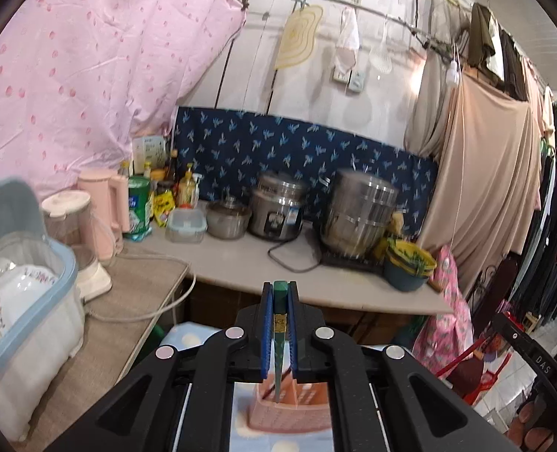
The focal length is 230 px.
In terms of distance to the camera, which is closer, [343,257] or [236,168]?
[343,257]

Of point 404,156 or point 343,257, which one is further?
point 404,156

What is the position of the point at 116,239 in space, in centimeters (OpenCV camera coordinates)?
(-48.8, 3.9, 56.5)

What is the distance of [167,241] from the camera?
2.552ft

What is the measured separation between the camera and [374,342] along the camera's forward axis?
0.93 m

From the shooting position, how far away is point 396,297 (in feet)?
2.52

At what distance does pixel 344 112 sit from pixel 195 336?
1.23 m

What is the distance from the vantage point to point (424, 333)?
2.773ft

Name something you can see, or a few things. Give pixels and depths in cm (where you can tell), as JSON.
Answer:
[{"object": "pink curtain", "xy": [74, 81]}, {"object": "tan drape", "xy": [491, 166]}, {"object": "beige counter", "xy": [241, 262], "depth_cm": 77.4}, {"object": "white wall", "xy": [383, 99], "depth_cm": 106.6}, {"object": "navy patterned backsplash", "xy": [298, 151], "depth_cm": 108.4}]

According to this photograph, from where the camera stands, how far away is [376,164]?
1093 millimetres

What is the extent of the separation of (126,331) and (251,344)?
17.81 inches

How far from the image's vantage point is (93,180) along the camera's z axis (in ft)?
1.45

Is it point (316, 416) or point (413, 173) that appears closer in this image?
point (316, 416)

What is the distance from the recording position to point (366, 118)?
111.5 cm

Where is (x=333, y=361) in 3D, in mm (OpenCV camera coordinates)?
(18, 44, 63)

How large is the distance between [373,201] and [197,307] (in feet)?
2.60

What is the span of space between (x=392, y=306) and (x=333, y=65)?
1.21m

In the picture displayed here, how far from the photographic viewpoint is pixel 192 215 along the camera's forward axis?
868 millimetres
